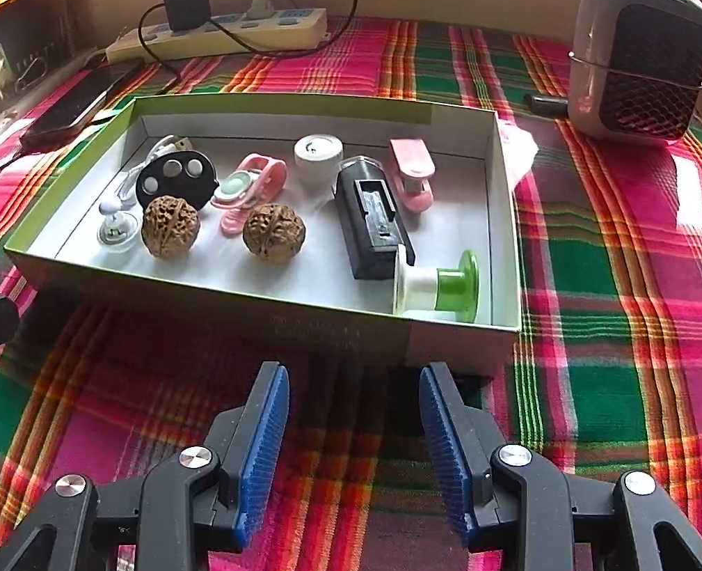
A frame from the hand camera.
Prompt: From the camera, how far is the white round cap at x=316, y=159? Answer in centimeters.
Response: 21.9 centimeters

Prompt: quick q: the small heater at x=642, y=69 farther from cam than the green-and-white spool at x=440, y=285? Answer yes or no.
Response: Yes

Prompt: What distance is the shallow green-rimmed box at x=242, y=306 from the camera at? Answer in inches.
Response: 5.9 inches

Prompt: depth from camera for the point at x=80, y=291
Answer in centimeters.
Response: 17.5 centimeters

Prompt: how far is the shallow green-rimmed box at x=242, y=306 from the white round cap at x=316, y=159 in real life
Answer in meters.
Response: 0.103 meters

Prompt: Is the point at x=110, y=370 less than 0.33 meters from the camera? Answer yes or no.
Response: Yes

